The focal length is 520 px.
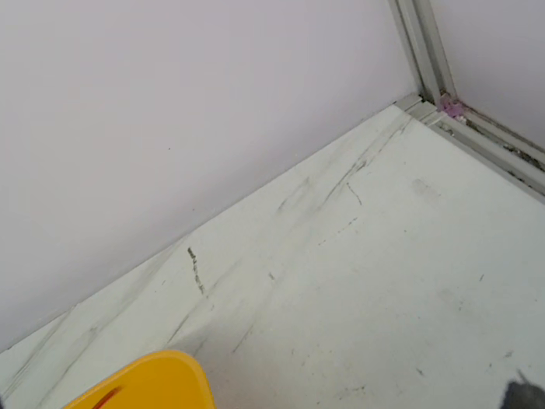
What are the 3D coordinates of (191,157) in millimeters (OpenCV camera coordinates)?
(-91, -52, 575)

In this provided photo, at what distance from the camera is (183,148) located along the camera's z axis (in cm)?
56.7

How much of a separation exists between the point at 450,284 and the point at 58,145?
0.38 meters

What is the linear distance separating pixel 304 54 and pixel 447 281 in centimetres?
27.3

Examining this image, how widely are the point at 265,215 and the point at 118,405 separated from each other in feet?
0.74

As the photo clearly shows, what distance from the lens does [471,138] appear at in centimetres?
53.7

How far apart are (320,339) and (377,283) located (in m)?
0.06

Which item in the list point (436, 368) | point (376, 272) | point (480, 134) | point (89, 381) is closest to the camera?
point (436, 368)

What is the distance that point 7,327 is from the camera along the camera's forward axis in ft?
1.97

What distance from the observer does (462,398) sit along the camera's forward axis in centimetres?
35.5

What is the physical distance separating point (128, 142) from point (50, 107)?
85 mm

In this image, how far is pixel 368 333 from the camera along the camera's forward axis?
1.352 feet

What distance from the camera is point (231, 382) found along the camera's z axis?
43.2 cm

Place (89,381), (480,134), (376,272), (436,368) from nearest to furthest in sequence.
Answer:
(436,368) < (376,272) < (89,381) < (480,134)

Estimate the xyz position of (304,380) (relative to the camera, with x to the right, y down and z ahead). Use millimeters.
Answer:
(21, 116, 407)

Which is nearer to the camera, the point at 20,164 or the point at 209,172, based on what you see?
the point at 20,164

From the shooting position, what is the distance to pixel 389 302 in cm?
42.3

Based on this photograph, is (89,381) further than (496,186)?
Yes

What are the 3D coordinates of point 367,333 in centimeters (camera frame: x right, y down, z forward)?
(6.9, 8.6, 41.3)

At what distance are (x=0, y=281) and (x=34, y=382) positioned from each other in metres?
0.11

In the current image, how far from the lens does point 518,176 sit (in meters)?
0.48

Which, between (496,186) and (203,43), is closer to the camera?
(496,186)

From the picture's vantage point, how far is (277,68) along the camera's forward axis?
561 millimetres
